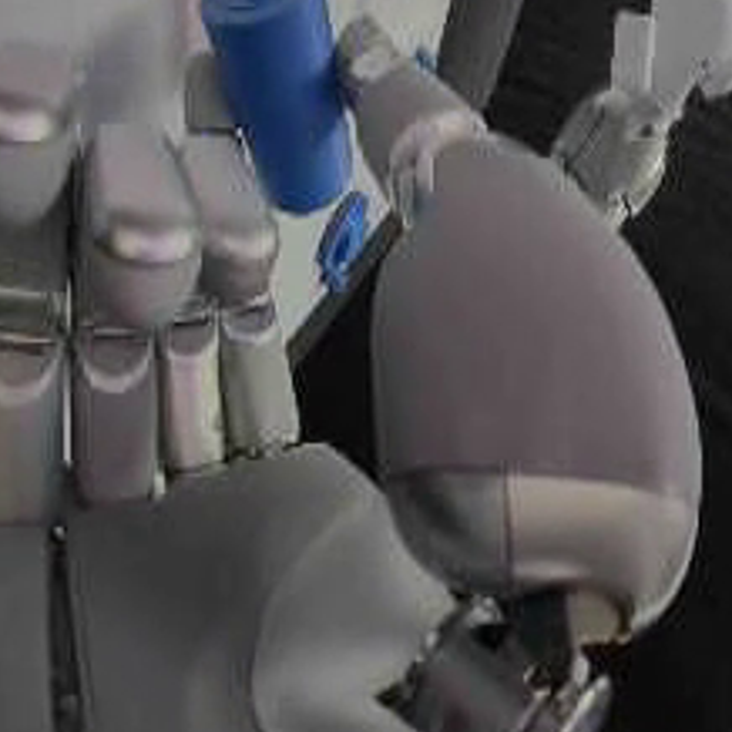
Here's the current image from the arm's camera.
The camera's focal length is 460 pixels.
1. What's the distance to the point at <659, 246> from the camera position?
The z-distance from the camera to the point at <659, 246> is 1.243 m.
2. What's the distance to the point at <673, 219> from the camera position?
The z-distance from the camera to the point at <673, 219> is 1.297 m.
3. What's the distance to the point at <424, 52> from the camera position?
The z-distance from the camera to the point at <424, 52> is 0.297 m.
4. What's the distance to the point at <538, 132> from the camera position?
The z-distance from the camera to the point at <538, 132> is 1.313 m.
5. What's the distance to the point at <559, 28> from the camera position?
The z-distance from the camera to the point at <559, 28> is 1.530 m.
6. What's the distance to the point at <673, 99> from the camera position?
The z-distance from the camera to the point at <673, 99> is 0.284 m.
